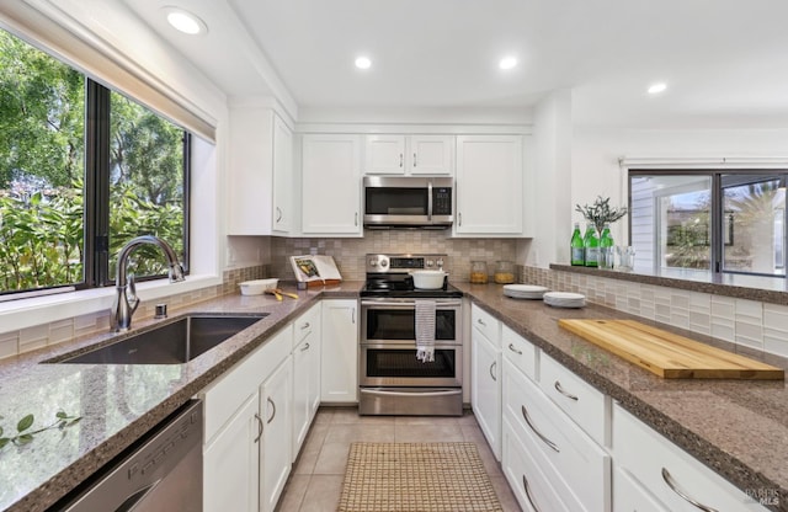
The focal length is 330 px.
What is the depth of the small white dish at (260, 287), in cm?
219.7
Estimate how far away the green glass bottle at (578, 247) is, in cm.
220.5
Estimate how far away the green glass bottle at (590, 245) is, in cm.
209.8
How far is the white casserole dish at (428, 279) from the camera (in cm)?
256.1
